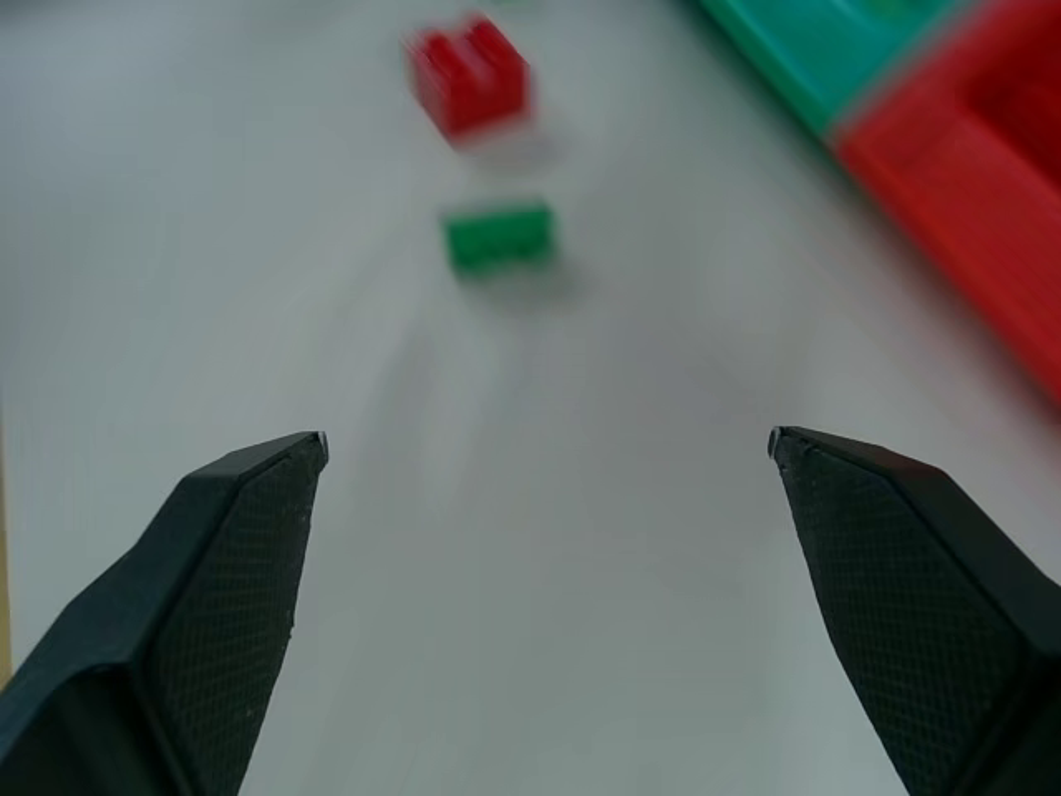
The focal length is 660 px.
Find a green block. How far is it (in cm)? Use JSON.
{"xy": [488, 244], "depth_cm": 19.9}
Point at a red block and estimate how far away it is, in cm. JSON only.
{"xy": [469, 75], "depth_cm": 21.1}
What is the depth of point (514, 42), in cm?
26.0
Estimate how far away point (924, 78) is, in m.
0.17
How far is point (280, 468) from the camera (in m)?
0.09
